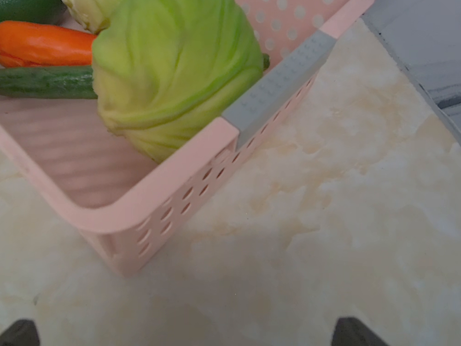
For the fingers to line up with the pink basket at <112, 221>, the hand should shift 2.2 cm left.
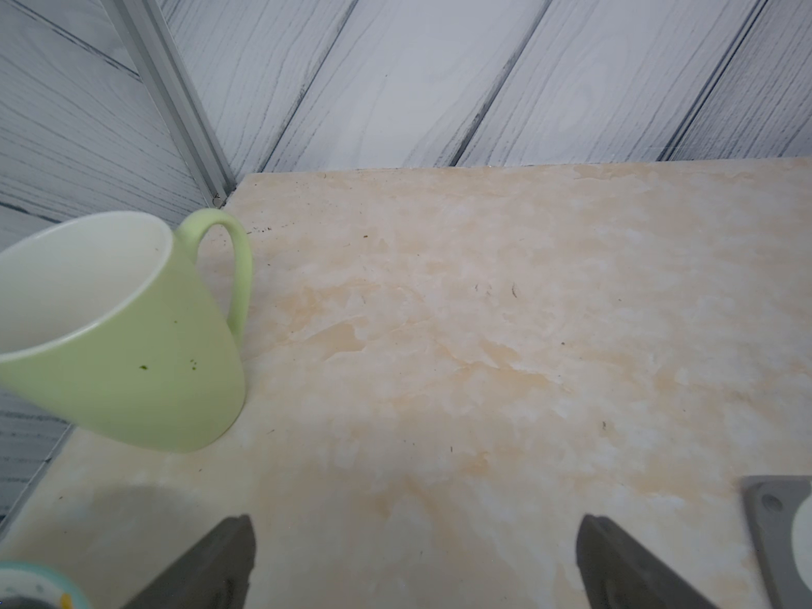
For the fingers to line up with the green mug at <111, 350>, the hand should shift 10.0 cm left.
